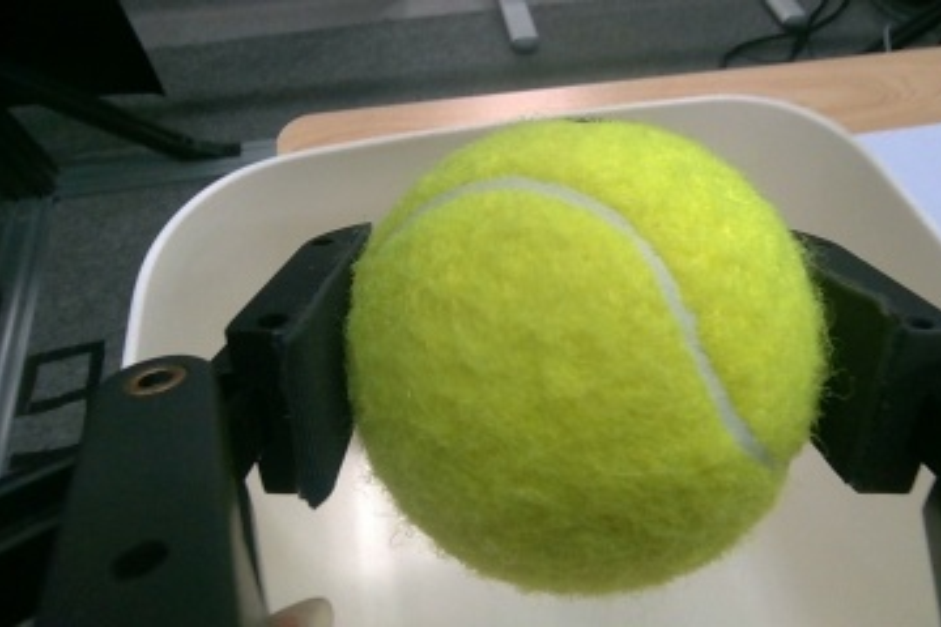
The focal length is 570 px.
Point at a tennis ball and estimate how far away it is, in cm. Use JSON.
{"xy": [586, 325], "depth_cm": 4.9}
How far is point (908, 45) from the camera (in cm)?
141.3
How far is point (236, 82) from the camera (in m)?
1.37
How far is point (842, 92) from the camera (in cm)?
43.6
